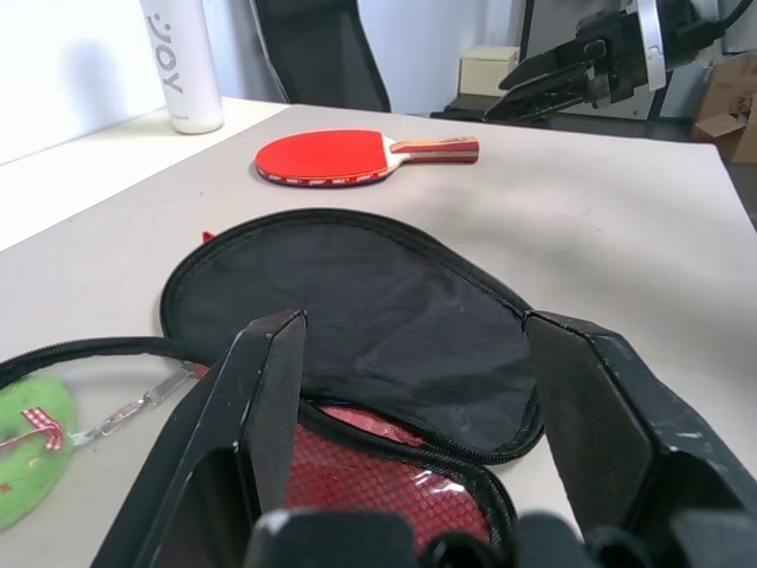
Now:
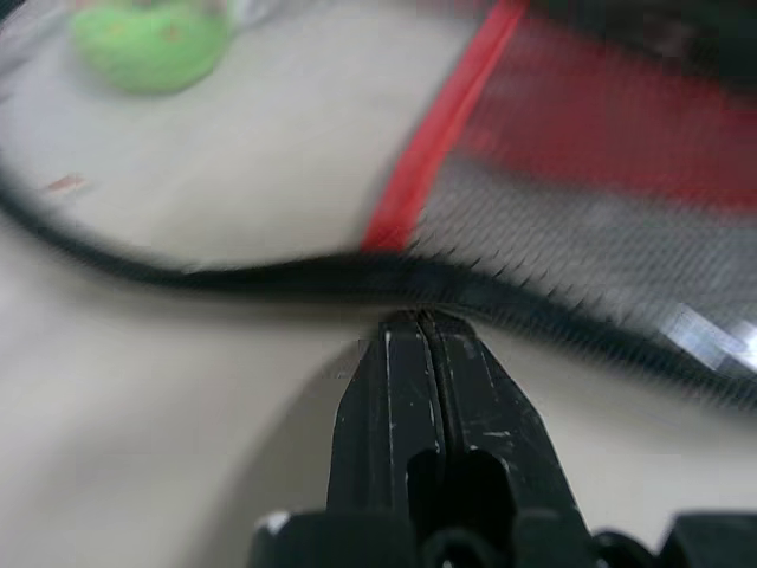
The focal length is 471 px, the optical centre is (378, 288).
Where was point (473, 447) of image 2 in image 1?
on the gripper
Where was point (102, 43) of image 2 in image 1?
out of view
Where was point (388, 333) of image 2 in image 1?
on the gripper
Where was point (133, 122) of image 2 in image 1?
out of view
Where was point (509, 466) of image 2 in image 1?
on the gripper
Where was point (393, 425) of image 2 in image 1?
on the gripper
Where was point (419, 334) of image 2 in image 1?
on the gripper
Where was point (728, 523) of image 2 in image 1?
on the gripper
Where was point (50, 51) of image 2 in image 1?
out of view
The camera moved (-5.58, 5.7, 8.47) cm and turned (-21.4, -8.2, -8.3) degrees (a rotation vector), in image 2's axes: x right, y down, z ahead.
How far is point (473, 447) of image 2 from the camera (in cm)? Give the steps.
Match in image 1: it moves with the camera, so can't triangulate
Depth ≈ 6.0 cm
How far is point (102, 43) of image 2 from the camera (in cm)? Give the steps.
Match in image 1: out of view, so can't triangulate
Depth ≈ 14.5 cm
